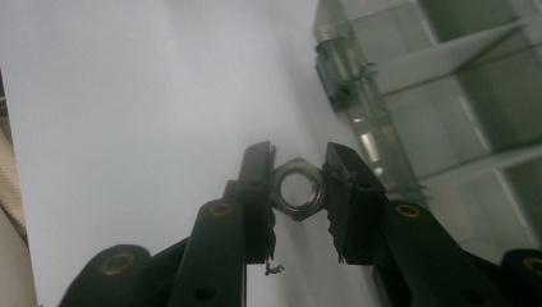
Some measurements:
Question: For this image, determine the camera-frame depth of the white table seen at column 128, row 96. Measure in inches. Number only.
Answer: 5.9

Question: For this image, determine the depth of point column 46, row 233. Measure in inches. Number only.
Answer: 5.4

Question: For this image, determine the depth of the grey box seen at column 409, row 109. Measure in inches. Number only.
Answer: 5.6

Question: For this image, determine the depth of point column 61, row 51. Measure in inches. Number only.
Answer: 6.1

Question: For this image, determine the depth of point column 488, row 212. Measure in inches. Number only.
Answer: 5.2

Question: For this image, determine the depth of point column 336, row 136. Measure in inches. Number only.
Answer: 5.6

